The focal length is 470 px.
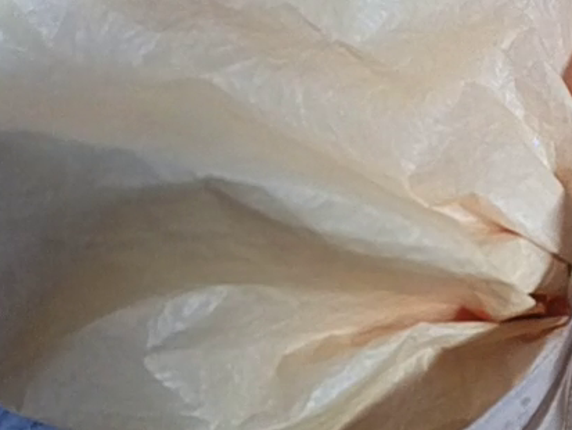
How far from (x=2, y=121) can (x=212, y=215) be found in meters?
0.027

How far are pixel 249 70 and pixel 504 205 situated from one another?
0.173 feet

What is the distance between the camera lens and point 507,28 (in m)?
0.089

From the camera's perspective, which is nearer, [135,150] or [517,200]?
[135,150]

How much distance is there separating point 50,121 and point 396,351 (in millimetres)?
63

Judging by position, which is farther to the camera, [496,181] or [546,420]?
[496,181]

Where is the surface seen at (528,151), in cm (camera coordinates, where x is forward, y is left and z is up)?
(8.6, -4.9, 1.3)

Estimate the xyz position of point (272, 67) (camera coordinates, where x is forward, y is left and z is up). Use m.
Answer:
(0.067, 0.002, 0.022)

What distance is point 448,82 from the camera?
0.086 m

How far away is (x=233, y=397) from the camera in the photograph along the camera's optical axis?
6.7 cm

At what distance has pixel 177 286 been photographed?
62 mm

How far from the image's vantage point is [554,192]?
8.3 cm

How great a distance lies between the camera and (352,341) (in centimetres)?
7.5

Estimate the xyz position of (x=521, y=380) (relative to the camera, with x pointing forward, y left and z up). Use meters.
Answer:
(0.063, -0.036, -0.025)

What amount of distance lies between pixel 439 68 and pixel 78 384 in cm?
8.3

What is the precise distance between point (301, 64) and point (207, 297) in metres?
0.038

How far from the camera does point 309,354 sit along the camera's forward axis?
73 millimetres

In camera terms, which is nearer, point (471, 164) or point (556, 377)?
point (556, 377)

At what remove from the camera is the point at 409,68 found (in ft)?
0.265

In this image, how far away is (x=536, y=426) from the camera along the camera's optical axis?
0.061 meters

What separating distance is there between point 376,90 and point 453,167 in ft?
0.069
